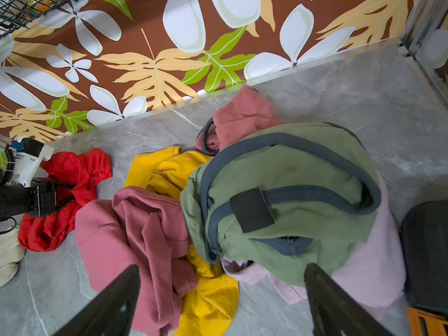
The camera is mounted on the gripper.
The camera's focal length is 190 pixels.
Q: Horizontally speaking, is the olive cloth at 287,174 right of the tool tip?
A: yep
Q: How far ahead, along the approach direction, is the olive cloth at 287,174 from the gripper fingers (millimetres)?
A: Estimated 115mm.
